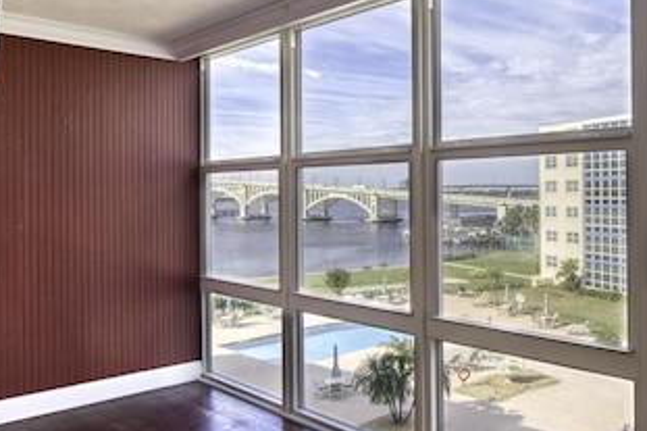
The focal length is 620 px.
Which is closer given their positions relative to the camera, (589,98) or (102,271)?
(589,98)

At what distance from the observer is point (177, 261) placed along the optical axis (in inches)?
207

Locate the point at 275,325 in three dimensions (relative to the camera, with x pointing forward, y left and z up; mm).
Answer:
(4523, 295, -768)

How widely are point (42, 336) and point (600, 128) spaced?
3.92m

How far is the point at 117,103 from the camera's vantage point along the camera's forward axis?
4936 mm

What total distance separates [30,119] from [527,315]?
3.56 meters

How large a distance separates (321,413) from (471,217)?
1792 mm

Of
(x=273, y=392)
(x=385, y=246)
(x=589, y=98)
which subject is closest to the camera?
(x=589, y=98)

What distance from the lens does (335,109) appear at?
3983 millimetres

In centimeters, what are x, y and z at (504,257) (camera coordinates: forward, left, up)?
(291, -89, -20)

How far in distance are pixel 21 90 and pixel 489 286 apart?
134 inches

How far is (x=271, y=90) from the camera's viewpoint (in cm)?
459

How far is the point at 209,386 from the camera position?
5095mm

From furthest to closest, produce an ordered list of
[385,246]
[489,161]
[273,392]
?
[273,392], [385,246], [489,161]

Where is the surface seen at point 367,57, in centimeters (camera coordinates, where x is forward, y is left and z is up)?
(372, -28, 96)

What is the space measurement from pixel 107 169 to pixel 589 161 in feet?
11.8

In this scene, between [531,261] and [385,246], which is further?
[385,246]

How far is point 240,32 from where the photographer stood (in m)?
4.45

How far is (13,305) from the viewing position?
4.58 meters

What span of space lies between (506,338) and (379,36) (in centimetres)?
189

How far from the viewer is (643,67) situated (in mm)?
2224

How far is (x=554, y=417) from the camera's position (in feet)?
8.89
